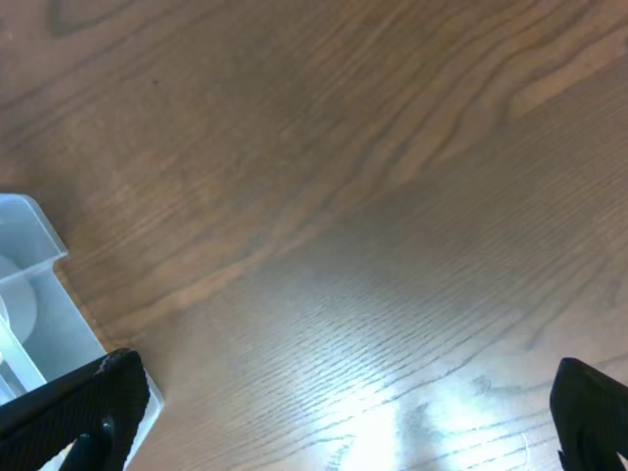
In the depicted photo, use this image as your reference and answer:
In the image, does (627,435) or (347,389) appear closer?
(627,435)

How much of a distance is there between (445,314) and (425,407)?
8.9 centimetres

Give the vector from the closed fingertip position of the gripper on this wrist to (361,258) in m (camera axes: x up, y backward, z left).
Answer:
(0.015, -0.264, -0.035)

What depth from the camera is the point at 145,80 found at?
35.7 centimetres

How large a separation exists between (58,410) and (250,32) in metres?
0.327

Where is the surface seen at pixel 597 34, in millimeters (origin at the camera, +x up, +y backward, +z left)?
(153, -304, -215)

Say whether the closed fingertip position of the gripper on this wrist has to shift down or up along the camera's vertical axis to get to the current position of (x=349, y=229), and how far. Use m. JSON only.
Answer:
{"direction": "up", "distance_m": 0.039}

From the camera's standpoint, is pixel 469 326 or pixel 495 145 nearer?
pixel 495 145

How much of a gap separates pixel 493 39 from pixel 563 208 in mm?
144

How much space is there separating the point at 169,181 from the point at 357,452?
296mm

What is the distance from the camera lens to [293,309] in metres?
0.374

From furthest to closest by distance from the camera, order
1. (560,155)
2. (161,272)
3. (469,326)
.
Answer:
(161,272)
(469,326)
(560,155)

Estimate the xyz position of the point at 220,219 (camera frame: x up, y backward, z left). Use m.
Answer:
(0.014, -0.369, 0.079)

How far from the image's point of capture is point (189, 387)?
0.401m

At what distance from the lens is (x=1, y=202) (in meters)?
0.388

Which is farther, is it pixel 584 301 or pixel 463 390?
pixel 463 390

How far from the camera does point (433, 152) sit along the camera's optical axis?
336 mm

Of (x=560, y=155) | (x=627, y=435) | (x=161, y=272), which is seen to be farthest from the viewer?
(x=161, y=272)

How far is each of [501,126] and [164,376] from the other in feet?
1.206

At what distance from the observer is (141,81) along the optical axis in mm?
358

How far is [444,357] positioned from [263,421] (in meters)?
0.176

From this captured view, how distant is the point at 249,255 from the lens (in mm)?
371

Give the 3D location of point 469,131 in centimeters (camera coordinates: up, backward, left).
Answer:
(8.3, -32.9, -12.4)

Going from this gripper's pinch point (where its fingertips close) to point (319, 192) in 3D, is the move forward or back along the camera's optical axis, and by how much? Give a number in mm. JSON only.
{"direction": "forward", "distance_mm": 259}

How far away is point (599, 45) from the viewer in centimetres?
30.5

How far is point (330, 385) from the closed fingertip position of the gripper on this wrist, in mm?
304

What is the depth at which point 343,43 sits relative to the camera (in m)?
0.331
